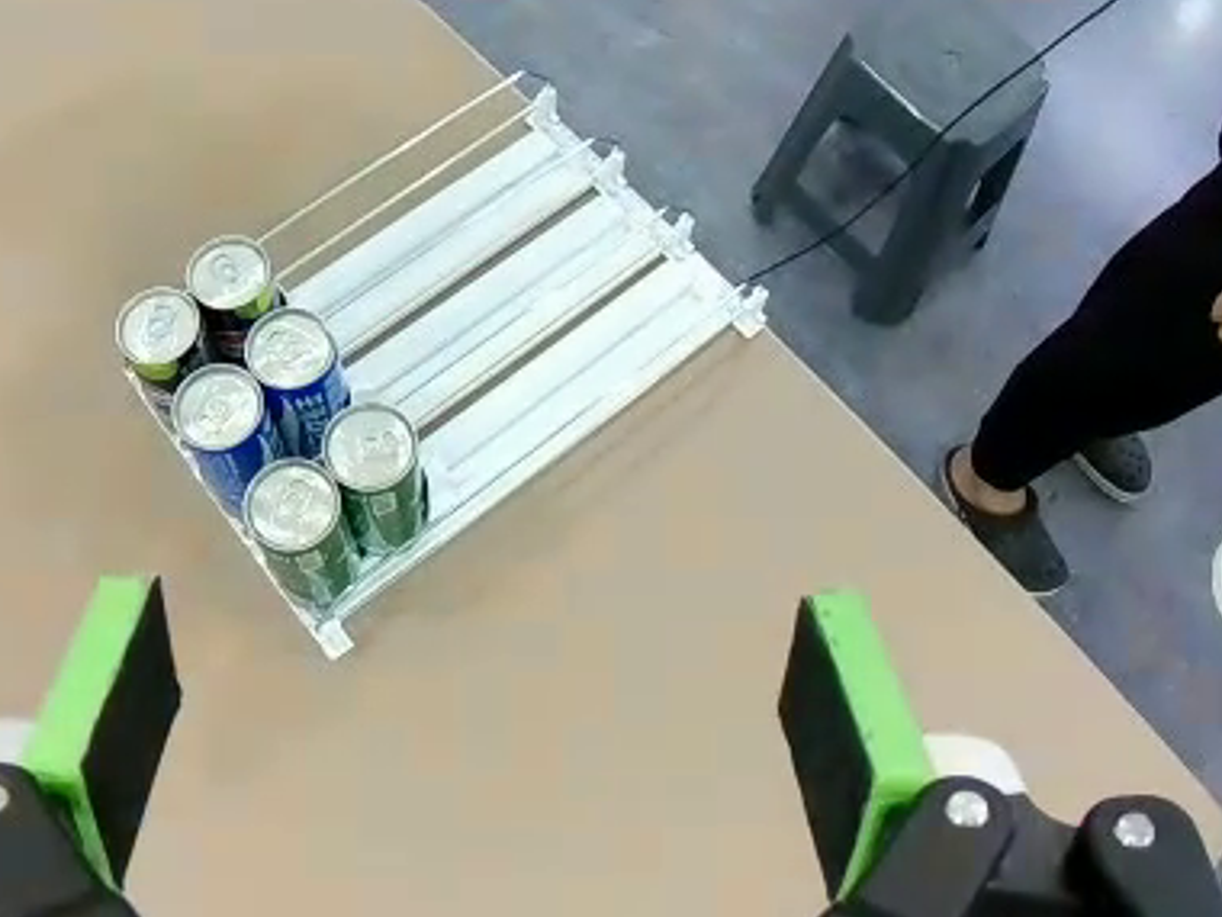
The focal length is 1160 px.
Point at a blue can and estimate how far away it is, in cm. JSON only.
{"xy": [220, 407], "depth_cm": 63.0}
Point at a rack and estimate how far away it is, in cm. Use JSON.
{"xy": [506, 300], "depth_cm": 81.7}
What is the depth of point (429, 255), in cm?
83.6
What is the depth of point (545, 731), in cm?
67.7
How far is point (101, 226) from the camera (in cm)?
86.1
